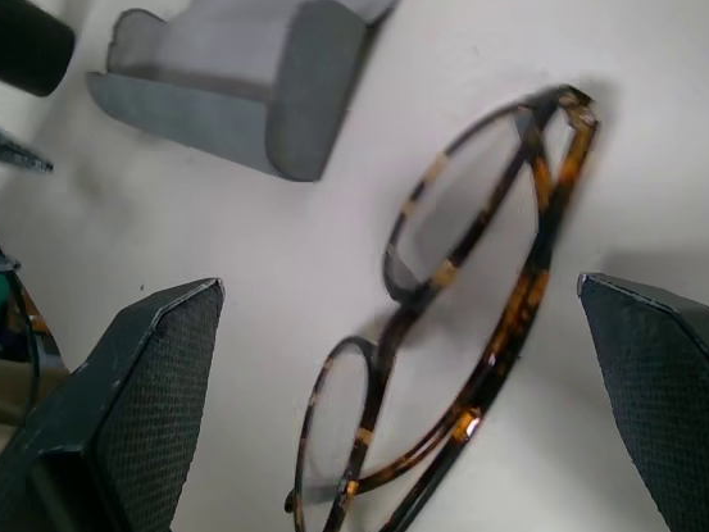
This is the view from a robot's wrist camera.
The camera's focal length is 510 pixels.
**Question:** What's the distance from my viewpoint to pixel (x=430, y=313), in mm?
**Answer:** about 131 millimeters

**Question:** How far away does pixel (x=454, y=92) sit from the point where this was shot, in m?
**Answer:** about 0.140 meters

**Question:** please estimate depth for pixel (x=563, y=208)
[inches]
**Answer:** about 4.5 inches

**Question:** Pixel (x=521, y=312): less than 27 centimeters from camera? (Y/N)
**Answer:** Y

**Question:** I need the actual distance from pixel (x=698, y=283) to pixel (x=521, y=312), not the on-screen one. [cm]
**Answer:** about 3.4 centimeters

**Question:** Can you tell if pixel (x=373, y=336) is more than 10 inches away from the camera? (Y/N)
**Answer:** N

